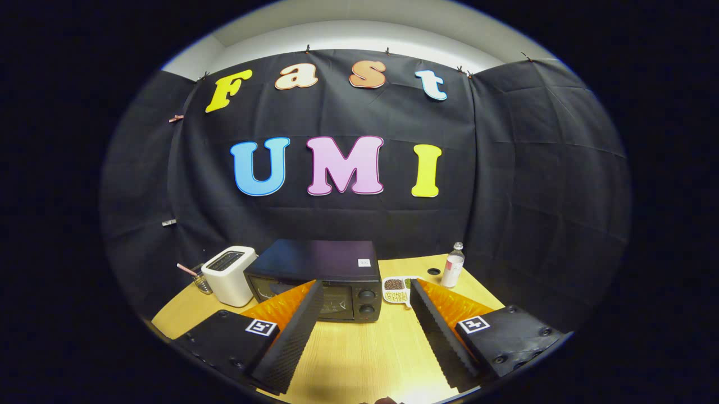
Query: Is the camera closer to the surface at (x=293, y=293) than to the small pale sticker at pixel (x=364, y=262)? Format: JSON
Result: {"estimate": true}
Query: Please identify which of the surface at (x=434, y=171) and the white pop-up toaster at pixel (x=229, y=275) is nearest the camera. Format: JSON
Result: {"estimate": "white pop-up toaster at pixel (x=229, y=275)"}
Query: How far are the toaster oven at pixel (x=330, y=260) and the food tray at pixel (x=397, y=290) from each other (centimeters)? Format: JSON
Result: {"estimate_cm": 26.6}
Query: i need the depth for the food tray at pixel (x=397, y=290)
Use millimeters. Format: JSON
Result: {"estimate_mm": 535}
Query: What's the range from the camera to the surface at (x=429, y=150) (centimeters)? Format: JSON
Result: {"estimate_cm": 93.5}
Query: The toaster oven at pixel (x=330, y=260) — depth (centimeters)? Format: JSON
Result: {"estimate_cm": 44.3}
